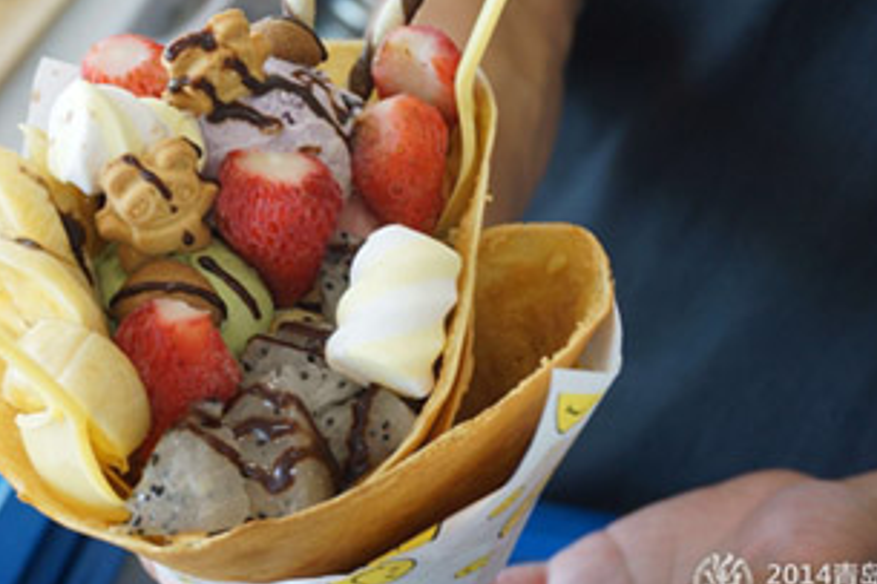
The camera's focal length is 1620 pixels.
Distance of the dessert in cone at (450, 389) from the lens? No need to be exact. Don't use digits. Forty-one centimetres
